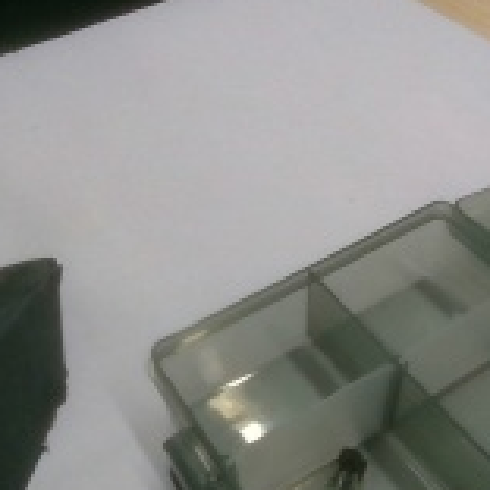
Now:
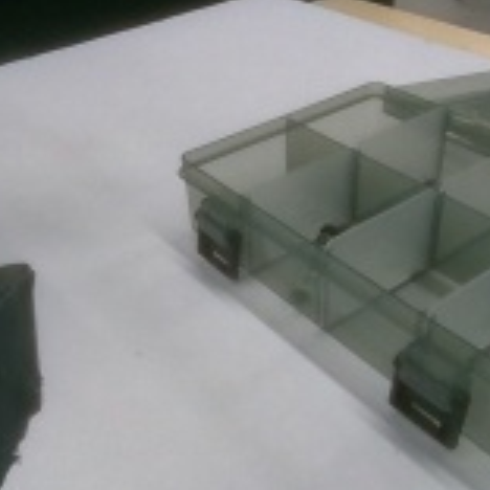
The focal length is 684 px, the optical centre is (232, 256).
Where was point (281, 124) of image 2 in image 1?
[301, 277]
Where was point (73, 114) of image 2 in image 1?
[48, 163]
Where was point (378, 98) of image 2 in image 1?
[442, 220]
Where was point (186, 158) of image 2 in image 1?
[156, 353]
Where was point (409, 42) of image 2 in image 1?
out of view
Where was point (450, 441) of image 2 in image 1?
out of view
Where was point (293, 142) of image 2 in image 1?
[315, 303]
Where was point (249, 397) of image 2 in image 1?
out of view
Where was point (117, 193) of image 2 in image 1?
[82, 325]
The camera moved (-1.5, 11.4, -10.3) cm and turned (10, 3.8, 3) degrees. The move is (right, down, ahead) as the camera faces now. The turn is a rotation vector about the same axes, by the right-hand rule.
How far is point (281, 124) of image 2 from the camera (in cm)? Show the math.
Same point in image 1: (301, 277)
Lens distortion: small
Without the rotation = (301, 277) rotated by (-10, -3.8, -3) degrees = (260, 395)
Disparity in y = 395 - 124 = 271 px
Pixels from centre = 395 - 256 = 139 px
Depth = (focal length × move down - pixels from centre × move ahead) / disparity = (684 × 11.4 - 139 × (-10.3)) / 271 = (7797.6 - (-1431.7)) / 271 = 9229.3 / 271 = 34.1 cm
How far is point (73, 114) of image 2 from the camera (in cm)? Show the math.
Same point in image 1: (48, 163)
Lens distortion: small
Without the rotation = (48, 163) rotated by (-10, -3.8, -3) degrees = (-2, 293)
Disparity in y = 293 - 114 = 179 px
Pixels from centre = 293 - 256 = 37 px
Depth = (focal length × move down - pixels from centre × move ahead) / disparity = (684 × 11.4 - 37 × (-10.3)) / 179 = (7797.6 - (-381.1)) / 179 = 8178.7 / 179 = 45.7 cm
